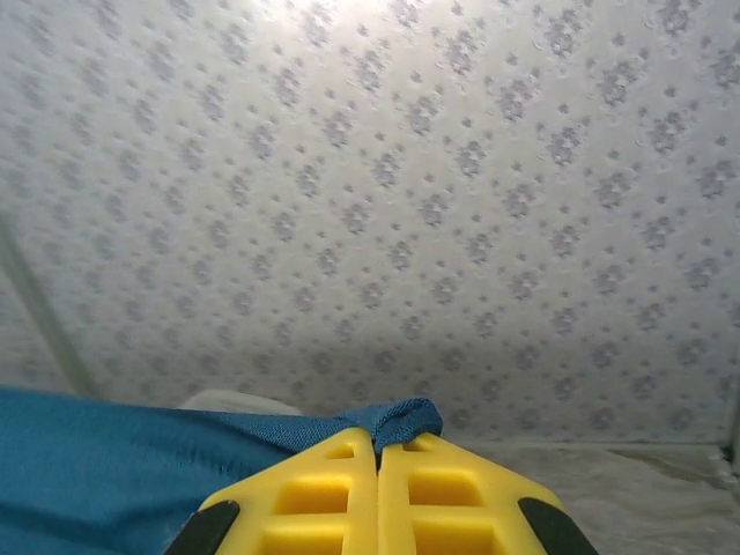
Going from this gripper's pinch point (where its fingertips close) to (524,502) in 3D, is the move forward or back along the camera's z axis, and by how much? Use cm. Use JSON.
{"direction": "back", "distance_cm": 3.2}

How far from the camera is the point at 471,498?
0.070 meters

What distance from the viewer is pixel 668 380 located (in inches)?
26.84

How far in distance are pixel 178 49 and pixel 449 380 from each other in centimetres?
64.5

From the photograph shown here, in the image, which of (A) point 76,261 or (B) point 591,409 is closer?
(B) point 591,409

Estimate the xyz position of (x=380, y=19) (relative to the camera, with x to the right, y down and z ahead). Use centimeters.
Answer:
(1.1, -31.4, 54.3)

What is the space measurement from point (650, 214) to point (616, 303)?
13.5 centimetres

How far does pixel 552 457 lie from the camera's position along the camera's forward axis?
2.403 feet

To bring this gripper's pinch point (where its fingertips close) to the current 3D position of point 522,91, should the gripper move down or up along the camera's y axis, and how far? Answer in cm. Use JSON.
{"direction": "up", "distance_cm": 26.2}

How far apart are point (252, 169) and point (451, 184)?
11.44 inches

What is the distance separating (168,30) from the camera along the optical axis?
60.0 cm

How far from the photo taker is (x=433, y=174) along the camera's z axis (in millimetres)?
615

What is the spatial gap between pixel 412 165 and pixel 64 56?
1.726 feet

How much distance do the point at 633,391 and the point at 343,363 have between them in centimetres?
46.9

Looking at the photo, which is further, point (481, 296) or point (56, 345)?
point (56, 345)

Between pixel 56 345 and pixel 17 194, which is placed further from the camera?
pixel 56 345

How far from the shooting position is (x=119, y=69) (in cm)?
63.7

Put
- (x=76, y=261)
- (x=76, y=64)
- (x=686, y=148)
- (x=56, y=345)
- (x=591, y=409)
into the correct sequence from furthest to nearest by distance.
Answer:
(x=56, y=345)
(x=76, y=261)
(x=591, y=409)
(x=76, y=64)
(x=686, y=148)

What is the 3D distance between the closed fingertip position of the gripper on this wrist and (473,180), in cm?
55.7

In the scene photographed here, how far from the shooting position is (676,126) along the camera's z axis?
0.529 metres

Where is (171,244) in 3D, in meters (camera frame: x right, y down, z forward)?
(-0.336, -0.056, 0.755)

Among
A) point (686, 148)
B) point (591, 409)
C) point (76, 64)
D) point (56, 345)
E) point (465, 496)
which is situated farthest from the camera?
point (56, 345)

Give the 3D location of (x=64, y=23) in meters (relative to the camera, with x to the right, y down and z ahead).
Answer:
(-0.428, -0.354, 0.623)

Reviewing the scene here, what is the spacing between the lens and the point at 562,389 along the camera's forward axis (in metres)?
0.727

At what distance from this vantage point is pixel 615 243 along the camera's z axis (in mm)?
605

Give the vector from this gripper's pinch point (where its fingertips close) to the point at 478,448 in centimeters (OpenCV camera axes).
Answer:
(18.3, 25.9, 68.5)

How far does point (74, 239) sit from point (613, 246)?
2.871 feet
